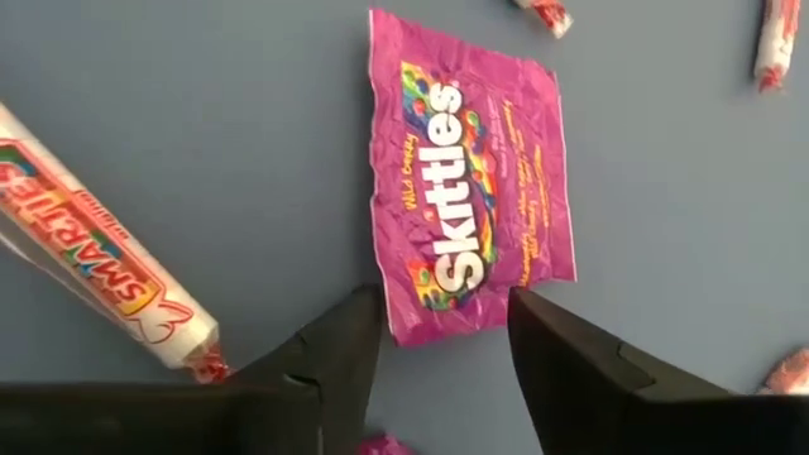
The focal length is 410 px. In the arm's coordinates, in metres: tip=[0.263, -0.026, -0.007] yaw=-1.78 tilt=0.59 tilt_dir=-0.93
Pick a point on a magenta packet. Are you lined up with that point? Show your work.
Magenta packet: pixel (470, 212)
Where the gripper would land: (446, 299)
Error right in the image ~ 0.008 m
Error up in the image ~ 0.023 m
Image right, in the arm's axes = (cos(yaw), sin(yaw)) = (cos(-1.78), sin(-1.78)) = (-0.208, -0.978)
Image up, in the arm's axes = (-sin(yaw), cos(yaw)) = (0.978, -0.208)
Move = error right * image right + error up * image up = 0.008 * (-0.208, -0.978) + 0.023 * (0.978, -0.208) = (0.021, -0.013) m
Target = tip + move = (0.263, -0.026) + (0.021, -0.013) = (0.284, -0.039) m
Distance to move = sqrt(0.021**2 + (-0.013)**2) = 0.025 m
Lined up (within 0.02 m)? 0.025 >= 0.02, so no
